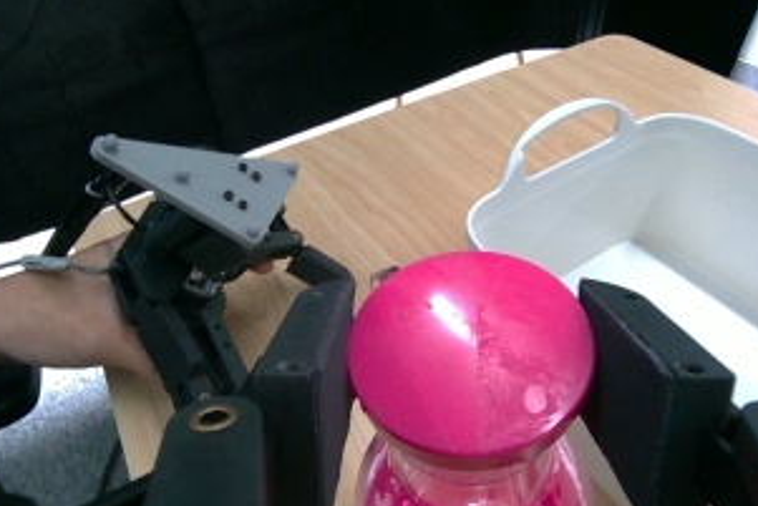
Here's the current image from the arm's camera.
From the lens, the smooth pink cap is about 8 centimetres away.
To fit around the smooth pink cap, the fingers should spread 4 centimetres.
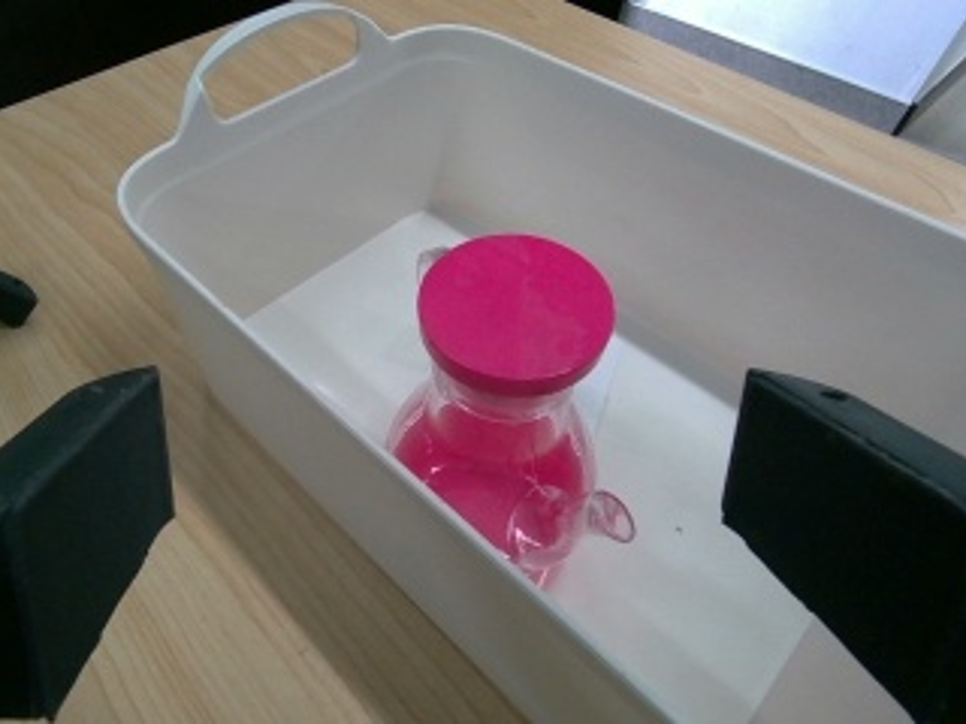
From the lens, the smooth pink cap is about 14 centimetres away.
